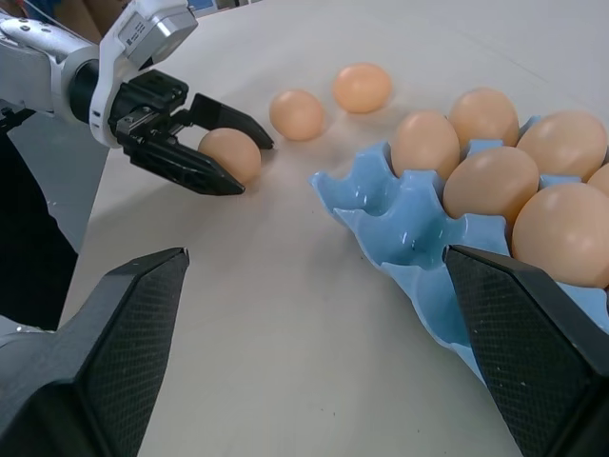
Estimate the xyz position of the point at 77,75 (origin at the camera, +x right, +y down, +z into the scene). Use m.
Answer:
(-0.152, -0.105, 0.255)

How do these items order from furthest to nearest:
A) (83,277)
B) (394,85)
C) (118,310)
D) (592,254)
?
1. (394,85)
2. (83,277)
3. (592,254)
4. (118,310)

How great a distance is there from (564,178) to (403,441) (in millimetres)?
138

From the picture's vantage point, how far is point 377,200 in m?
0.212

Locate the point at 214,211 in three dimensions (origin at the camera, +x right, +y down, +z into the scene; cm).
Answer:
(-5.8, -1.1, 26.0)

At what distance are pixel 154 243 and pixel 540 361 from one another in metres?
0.230

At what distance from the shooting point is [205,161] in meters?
0.245

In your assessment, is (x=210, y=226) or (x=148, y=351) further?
(x=210, y=226)

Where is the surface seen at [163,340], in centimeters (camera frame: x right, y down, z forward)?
(-3.0, 2.5, 8.2)

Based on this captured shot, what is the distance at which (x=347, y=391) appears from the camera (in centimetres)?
16.3

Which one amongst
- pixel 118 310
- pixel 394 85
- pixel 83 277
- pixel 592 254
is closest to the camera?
pixel 118 310

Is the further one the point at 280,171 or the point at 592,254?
the point at 280,171

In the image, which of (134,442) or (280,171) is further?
(280,171)

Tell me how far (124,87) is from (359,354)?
224mm

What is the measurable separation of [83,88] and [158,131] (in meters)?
0.062

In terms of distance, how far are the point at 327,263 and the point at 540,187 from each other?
11.2cm

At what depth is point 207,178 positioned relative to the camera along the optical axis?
9.78 inches

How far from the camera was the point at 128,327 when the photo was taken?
66 millimetres

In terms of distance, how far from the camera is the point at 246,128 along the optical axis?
295mm

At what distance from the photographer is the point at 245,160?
25.7cm

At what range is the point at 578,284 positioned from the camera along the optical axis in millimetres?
139

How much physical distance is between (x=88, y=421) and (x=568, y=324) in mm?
77

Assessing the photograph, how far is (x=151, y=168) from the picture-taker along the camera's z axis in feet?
0.834
